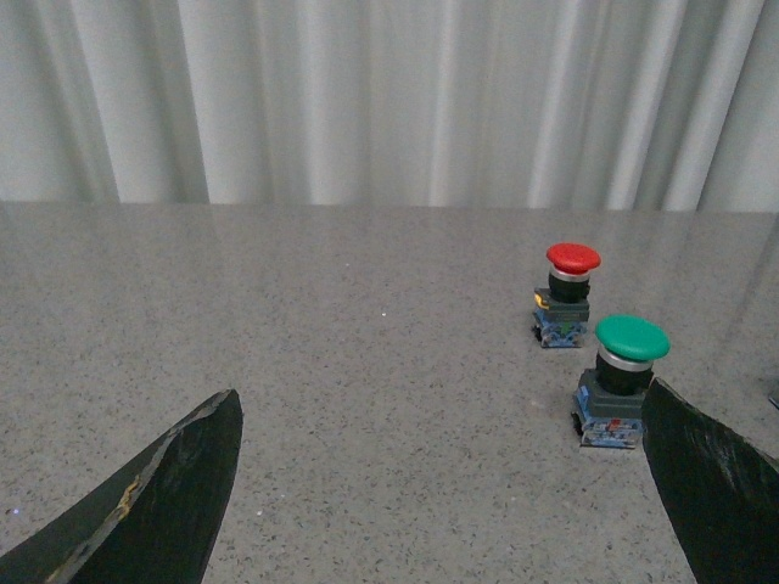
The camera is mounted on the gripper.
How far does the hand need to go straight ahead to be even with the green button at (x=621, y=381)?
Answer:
Approximately 13.2 centimetres
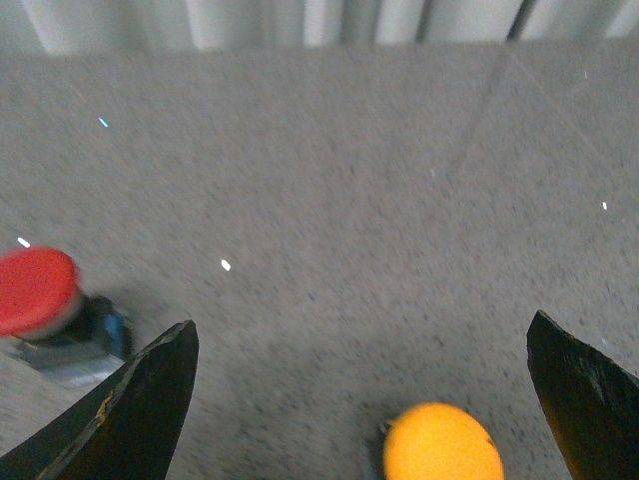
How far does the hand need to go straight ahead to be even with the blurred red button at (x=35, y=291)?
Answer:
Approximately 4.1 centimetres
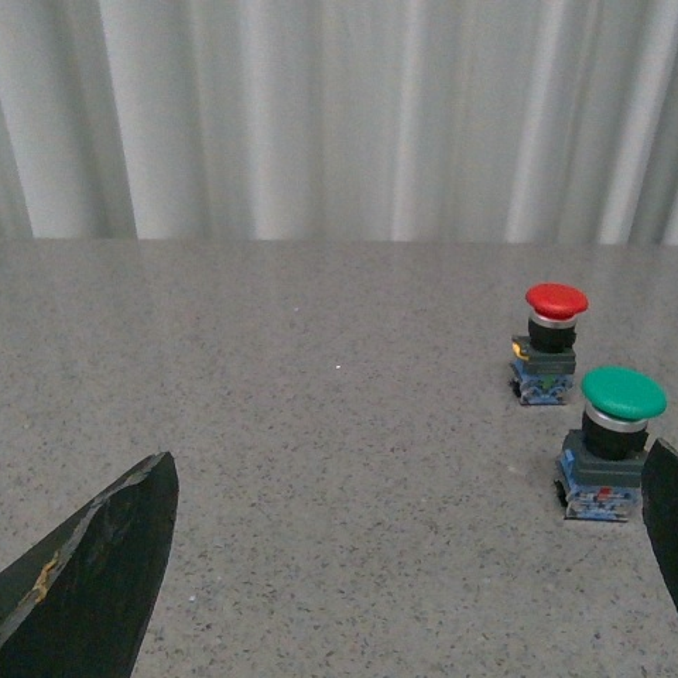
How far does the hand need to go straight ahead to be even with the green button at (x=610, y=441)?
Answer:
Approximately 13.2 centimetres
